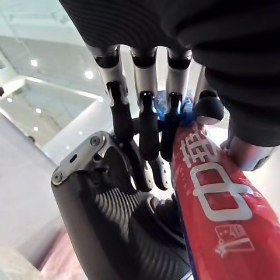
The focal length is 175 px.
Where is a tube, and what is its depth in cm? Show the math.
Position in the image: (219, 198)
Edge pixels: (189, 254), (263, 196)
Size in the image = √((263 - 189)² + (254 - 196)²) = 94 px
Physical size ≈ 4.6 cm
Distance from the camera = focal length × physical size / size in the image = 175 × 4.6 / 94 = 8.6 cm
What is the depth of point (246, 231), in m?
0.072
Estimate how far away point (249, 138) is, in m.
0.093
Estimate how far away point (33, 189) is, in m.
0.606
